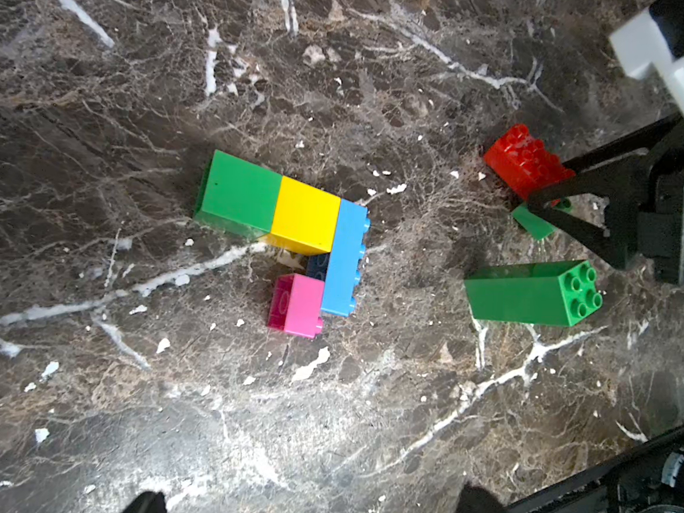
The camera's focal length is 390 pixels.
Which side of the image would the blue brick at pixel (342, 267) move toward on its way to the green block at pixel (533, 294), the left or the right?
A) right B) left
A) right
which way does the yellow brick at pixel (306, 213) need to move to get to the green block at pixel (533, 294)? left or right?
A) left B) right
B) right
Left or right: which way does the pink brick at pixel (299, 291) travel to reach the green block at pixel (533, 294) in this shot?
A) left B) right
B) right
